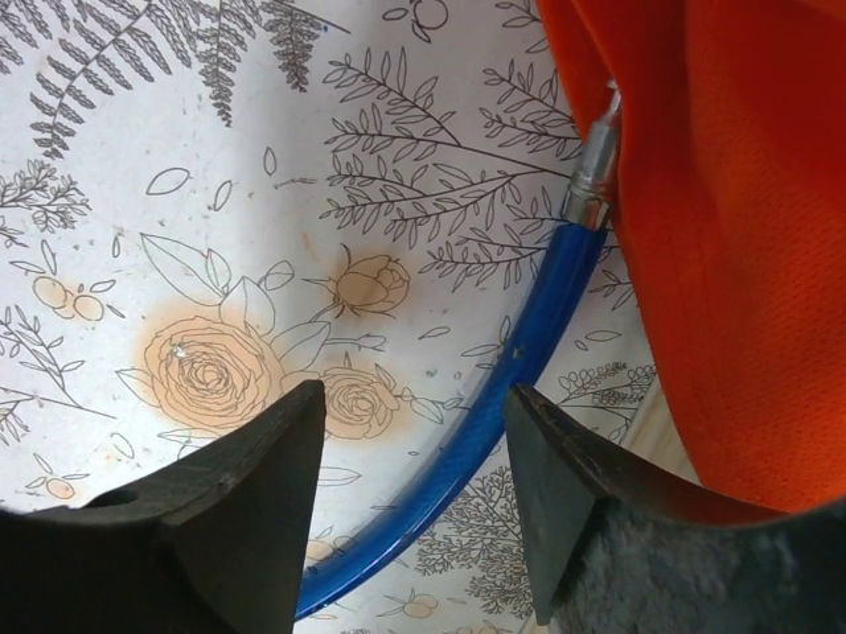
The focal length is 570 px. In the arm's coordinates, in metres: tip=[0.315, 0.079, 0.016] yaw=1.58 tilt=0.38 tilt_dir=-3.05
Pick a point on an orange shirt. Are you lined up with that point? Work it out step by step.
Orange shirt: at (796, 223)
Where the gripper would land: (417, 364)
Error right in the image ≈ 0.063 m
Error up in the image ≈ 0.057 m
Image right, in the arm's axes = (cos(yaw), sin(yaw)) = (cos(1.58), sin(1.58)) = (-0.009, 1.000)
Image up, in the arm's axes = (-sin(yaw), cos(yaw)) = (-1.000, -0.009)
Move = error right * image right + error up * image up = 0.063 * (-0.009, 1.000) + 0.057 * (-1.000, -0.009) = (-0.058, 0.062) m
New position = tip + move = (0.315, 0.079) + (-0.058, 0.062) = (0.257, 0.141) m
Length of the move = sqrt((-0.058)^2 + 0.062^2) = 0.085 m
Lined up (within 0.02 m)? 0.085 >= 0.02, so no
